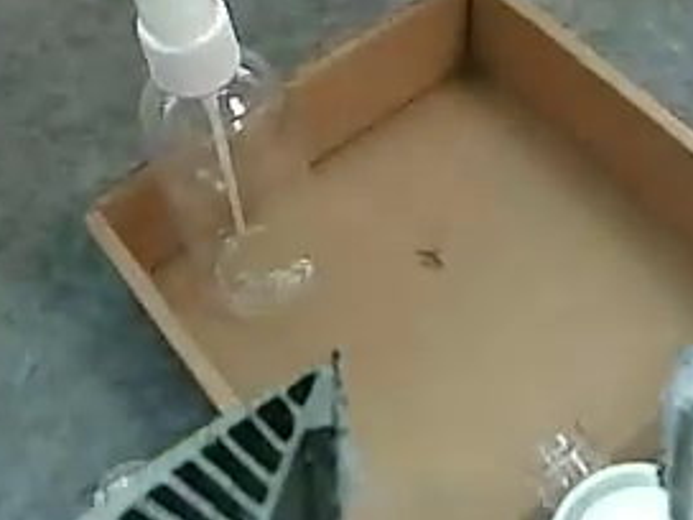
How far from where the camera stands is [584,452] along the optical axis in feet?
1.06

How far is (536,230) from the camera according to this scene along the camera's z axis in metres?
0.37

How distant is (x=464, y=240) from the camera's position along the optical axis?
0.37 m

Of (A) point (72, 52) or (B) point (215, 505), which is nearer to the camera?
(B) point (215, 505)

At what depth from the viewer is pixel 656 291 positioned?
34.8 cm

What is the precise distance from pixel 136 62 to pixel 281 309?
12.7cm

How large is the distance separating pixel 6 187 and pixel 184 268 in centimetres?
7.9

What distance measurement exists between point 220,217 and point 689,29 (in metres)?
0.19

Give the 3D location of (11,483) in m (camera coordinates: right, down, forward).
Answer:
(-0.099, 0.066, 0.345)

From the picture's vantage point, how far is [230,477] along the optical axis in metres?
0.12

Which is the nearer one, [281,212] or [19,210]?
[281,212]

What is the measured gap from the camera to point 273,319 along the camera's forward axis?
1.186 ft

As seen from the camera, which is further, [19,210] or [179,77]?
[19,210]

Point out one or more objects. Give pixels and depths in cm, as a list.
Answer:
- box (678, 184): 34.1 cm

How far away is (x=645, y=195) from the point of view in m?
0.36

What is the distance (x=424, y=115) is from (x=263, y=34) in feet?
0.25

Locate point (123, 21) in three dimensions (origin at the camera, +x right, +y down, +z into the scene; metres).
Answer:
(-0.086, -0.092, 0.444)

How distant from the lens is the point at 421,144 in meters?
0.39
